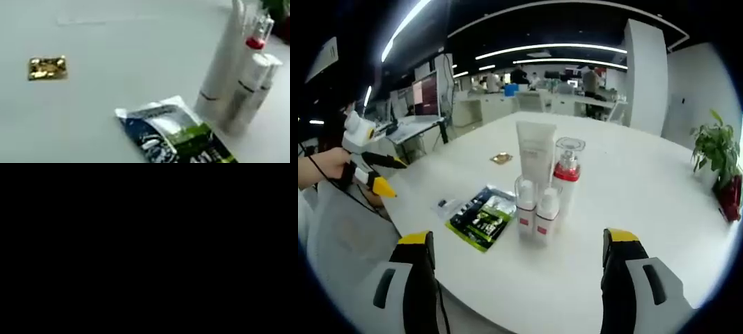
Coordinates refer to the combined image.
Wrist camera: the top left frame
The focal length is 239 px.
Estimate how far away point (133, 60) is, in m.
0.45
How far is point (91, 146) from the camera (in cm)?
28.2
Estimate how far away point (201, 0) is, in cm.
103.9
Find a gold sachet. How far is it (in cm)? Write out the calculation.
Pixel: (46, 67)
Opposite edges: (29, 70), (67, 66)
Size in the image = √((67 - 29)² + (70 - 66)²) = 38 px
True size ≈ 6.6 cm
Depth = focal length · true size / size in the image = 239 · 6.6 / 38 = 41.5 cm
